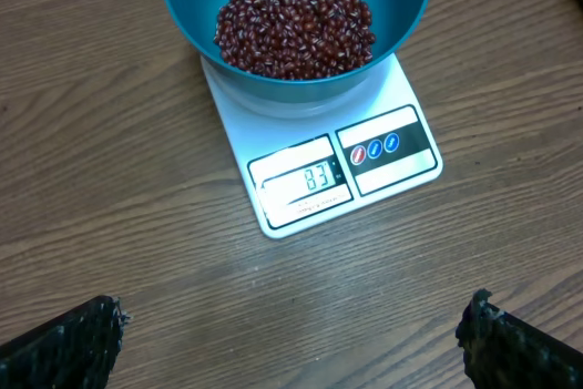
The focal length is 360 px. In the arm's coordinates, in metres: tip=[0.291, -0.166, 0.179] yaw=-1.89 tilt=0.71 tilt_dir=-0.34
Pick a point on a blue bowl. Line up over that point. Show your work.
Blue bowl: pixel (411, 17)
Where the gripper would land: (289, 295)
Error right in the picture ≈ 0.072 m
Error up in the picture ≈ 0.169 m
Picture right, in the arm's axes = (cos(yaw), sin(yaw)) = (cos(-1.89), sin(-1.89)) = (-0.314, -0.949)
Picture up, in the arm's axes = (-sin(yaw), cos(yaw)) = (0.949, -0.314)
Move = error right × picture right + error up × picture up = 0.072 × (-0.314, -0.949) + 0.169 × (0.949, -0.314) = (0.138, -0.121) m
New position = tip + move = (0.291, -0.166) + (0.138, -0.121) = (0.429, -0.287) m
Distance to move = √(0.138² + (-0.121)²) = 0.184 m
Lined up before the move (within 0.02 m)? 0.184 ≥ 0.02, so no
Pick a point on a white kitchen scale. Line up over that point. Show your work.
White kitchen scale: pixel (390, 156)
Where the gripper would land: (289, 295)
Error right in the picture ≈ 0.076 m
Error up in the picture ≈ 0.106 m
Picture right, in the arm's axes = (cos(yaw), sin(yaw)) = (cos(-1.89), sin(-1.89)) = (-0.314, -0.949)
Picture up, in the arm's axes = (-sin(yaw), cos(yaw)) = (0.949, -0.314)
Move = error right × picture right + error up × picture up = 0.076 × (-0.314, -0.949) + 0.106 × (0.949, -0.314) = (0.077, -0.105) m
New position = tip + move = (0.291, -0.166) + (0.077, -0.105) = (0.368, -0.271) m
Distance to move = √(0.077² + (-0.105)²) = 0.130 m
Lined up before the move (within 0.02 m)? 0.130 ≥ 0.02, so no
